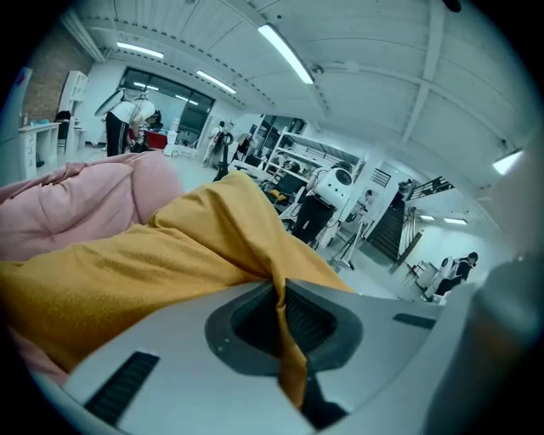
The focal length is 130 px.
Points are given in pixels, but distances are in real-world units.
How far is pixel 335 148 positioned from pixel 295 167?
0.953 metres

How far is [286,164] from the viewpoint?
286.3 centimetres

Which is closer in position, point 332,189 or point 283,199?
point 332,189

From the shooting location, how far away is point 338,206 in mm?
1040

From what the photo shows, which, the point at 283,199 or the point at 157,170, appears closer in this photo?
the point at 157,170

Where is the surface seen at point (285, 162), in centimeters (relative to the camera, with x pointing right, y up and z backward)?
(27.0, 129.9, -290.8)

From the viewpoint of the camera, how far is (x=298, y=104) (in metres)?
2.824

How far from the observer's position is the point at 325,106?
92.66 inches

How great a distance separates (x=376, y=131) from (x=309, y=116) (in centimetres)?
178.6

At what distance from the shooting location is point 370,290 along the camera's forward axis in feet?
5.665

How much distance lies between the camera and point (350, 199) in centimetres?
246.7

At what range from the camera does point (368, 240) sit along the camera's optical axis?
3714 mm

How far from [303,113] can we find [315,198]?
3291mm

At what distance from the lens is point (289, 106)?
3.097m

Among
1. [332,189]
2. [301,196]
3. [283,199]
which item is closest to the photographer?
[332,189]

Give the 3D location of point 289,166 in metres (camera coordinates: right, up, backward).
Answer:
(0.353, 1.161, -2.782)

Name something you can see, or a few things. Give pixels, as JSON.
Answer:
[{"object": "orange pillow", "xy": [170, 272]}]

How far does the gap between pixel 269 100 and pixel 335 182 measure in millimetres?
4163
